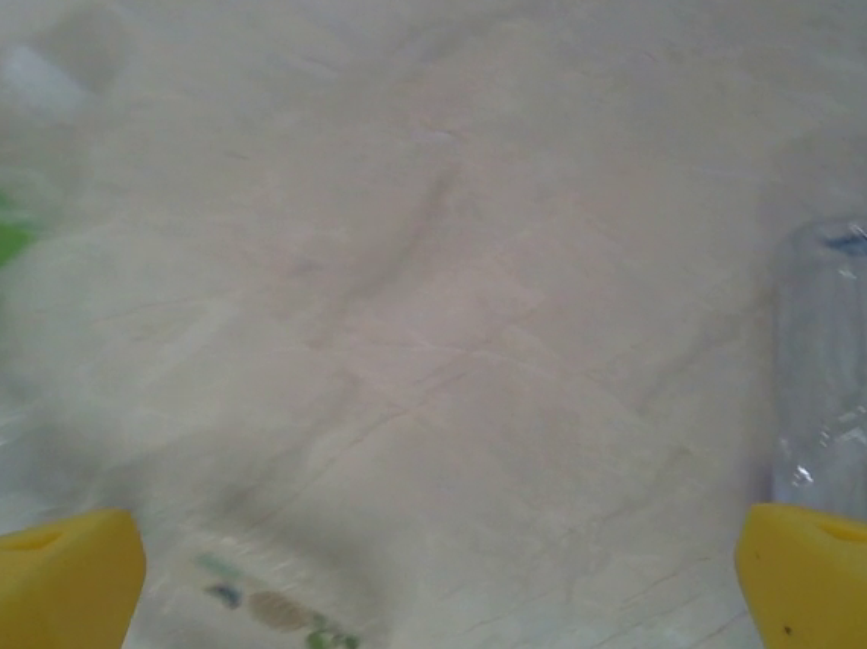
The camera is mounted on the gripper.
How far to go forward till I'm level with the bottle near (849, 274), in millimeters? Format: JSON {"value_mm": 156}
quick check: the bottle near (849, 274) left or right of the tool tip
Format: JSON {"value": "right"}
